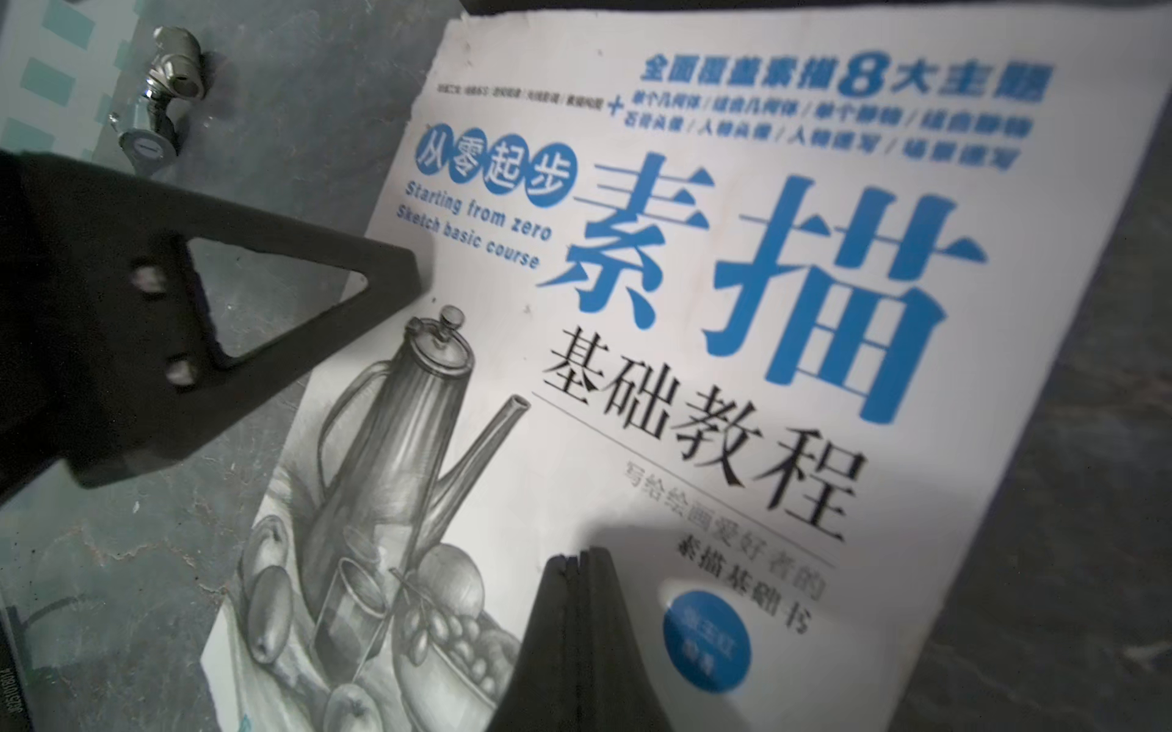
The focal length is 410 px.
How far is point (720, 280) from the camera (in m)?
0.097
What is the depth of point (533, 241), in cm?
12.5
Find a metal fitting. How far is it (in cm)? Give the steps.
Location: (159, 94)
Edges: (130, 162), (194, 36)
Size in pixels = √((194 - 130)² + (162 - 36)²) = 141 px
Actual size ≈ 9.9 cm
Distance from the camera = focal length · actual size / size in pixels = 410 · 9.9 / 141 = 28.8 cm
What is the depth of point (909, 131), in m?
0.083
